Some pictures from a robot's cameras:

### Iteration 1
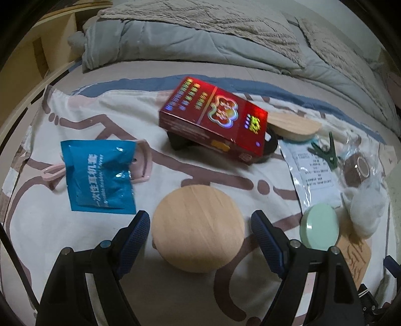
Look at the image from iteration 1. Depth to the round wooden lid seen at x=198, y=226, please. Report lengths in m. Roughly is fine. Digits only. 0.10
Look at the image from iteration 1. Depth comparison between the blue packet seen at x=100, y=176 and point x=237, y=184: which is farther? point x=237, y=184

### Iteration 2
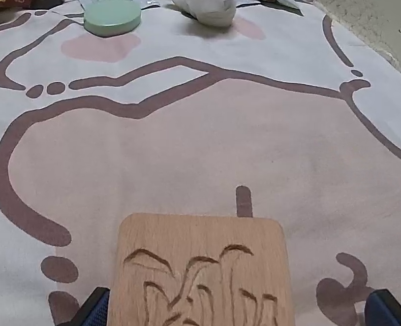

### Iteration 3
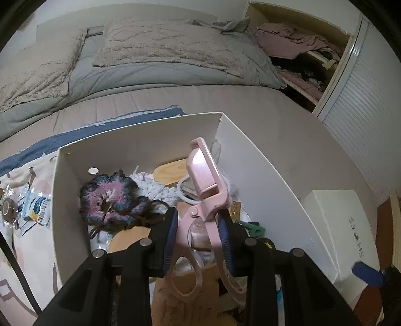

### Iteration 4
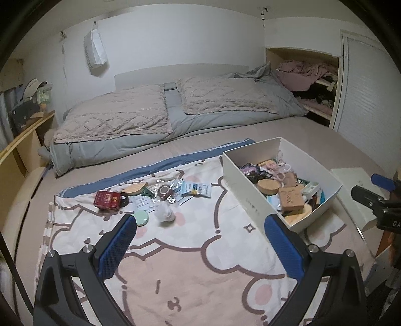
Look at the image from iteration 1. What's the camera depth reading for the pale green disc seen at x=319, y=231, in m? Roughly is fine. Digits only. 0.10
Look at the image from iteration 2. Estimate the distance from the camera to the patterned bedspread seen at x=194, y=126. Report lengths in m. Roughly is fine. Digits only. 0.16
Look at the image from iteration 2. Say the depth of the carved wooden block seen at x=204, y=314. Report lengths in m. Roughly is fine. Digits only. 0.09
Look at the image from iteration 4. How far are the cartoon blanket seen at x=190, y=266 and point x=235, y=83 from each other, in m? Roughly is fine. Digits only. 1.12
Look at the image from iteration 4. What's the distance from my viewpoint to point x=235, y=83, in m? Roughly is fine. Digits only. 0.96
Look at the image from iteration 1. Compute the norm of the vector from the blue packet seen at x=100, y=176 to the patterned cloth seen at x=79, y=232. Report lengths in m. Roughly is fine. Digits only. 0.06
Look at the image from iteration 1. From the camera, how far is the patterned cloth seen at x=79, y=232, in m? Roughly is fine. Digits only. 0.10
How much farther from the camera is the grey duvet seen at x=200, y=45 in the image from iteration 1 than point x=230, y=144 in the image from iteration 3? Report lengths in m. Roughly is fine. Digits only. 0.05
